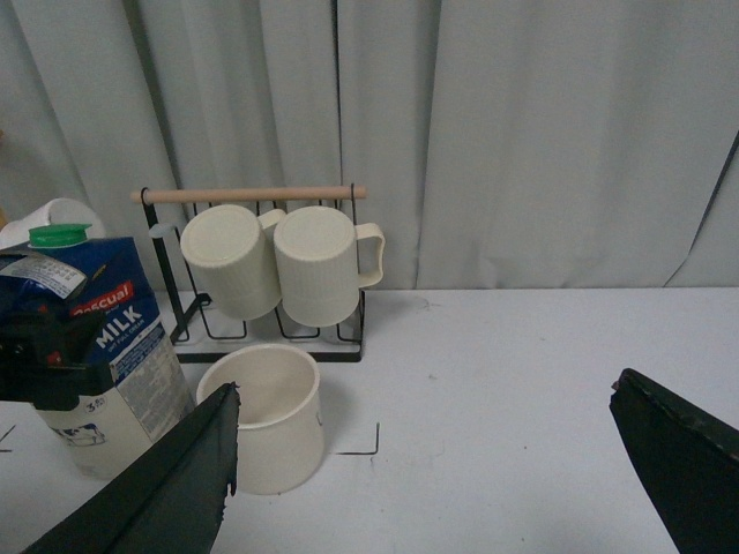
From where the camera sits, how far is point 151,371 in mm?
352

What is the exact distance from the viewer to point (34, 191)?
549 mm

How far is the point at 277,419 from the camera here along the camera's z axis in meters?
0.33

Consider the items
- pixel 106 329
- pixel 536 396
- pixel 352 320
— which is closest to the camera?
pixel 106 329

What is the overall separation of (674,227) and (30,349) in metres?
0.64

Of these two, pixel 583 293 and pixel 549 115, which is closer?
pixel 549 115

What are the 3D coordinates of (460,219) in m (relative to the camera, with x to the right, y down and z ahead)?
(0.108, -0.075, 0.553)

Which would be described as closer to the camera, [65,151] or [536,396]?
[536,396]

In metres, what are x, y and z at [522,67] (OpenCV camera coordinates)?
(0.152, -0.214, 0.455)

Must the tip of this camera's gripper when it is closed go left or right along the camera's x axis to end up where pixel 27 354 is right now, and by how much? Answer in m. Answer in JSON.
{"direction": "left", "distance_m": 0.198}

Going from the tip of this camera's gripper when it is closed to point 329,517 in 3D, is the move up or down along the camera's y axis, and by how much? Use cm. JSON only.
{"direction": "down", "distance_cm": 15.8}

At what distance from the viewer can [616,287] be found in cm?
62.2

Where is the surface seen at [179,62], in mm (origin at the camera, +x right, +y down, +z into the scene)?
(-202, -233, 483)

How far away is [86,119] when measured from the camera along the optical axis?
0.49 meters

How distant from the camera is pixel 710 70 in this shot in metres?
0.45

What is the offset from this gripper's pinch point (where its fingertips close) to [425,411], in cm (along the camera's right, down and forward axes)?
(4.6, 10.2, 34.2)

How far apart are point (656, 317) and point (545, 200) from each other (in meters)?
0.21

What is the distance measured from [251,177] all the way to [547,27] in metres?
0.35

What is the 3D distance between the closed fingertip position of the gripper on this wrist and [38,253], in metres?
0.29

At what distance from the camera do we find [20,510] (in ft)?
1.19

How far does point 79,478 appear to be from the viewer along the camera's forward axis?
387 mm

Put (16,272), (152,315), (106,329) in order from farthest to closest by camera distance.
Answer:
(152,315) > (106,329) > (16,272)

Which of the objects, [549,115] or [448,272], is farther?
[448,272]

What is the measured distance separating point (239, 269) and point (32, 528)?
25.5 cm

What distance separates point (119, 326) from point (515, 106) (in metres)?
0.42

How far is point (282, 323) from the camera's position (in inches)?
21.74

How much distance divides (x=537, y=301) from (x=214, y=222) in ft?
1.35
